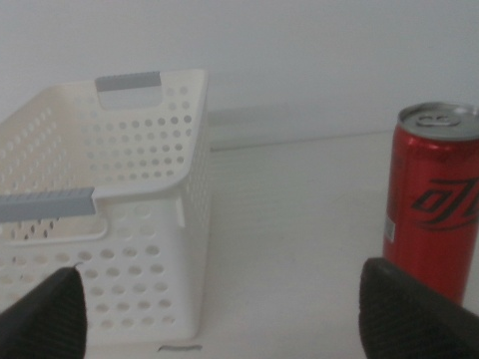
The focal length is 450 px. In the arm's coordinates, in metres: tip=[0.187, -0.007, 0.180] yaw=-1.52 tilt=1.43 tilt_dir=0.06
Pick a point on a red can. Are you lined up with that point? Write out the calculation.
Red can: pixel (437, 199)
Going straight down, the gripper lands: below the image
Error right in the image ≈ 0.127 m
Error up in the image ≈ 0.138 m
Image right, in the arm's axes = (cos(yaw), sin(yaw)) = (cos(-1.52), sin(-1.52)) = (0.051, -0.999)
Image up, in the arm's axes = (-sin(yaw), cos(yaw)) = (0.999, 0.051)
Move = error right * image right + error up * image up = 0.127 * (0.051, -0.999) + 0.138 * (0.999, 0.051) = (0.144, -0.120) m
Goal = tip + move = (0.187, -0.007) + (0.144, -0.120) = (0.331, -0.127) m
Distance to move = sqrt(0.144^2 + (-0.120)^2) = 0.187 m
Lined up (within 0.02 m)? 0.187 >= 0.02, so no
